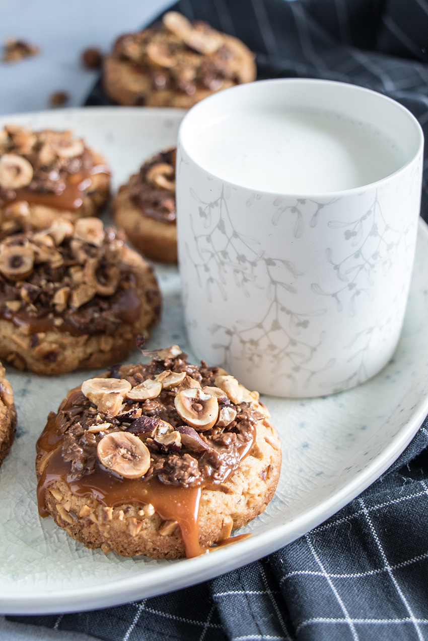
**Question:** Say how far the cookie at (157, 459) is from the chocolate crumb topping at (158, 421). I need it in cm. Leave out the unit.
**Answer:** 1.2

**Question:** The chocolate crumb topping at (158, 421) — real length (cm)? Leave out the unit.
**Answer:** 6.5

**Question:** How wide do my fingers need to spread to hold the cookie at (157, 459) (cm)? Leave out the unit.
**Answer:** 7.2

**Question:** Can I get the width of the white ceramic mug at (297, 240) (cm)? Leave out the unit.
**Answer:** 7.8

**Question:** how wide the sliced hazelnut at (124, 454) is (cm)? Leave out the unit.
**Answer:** 1.6

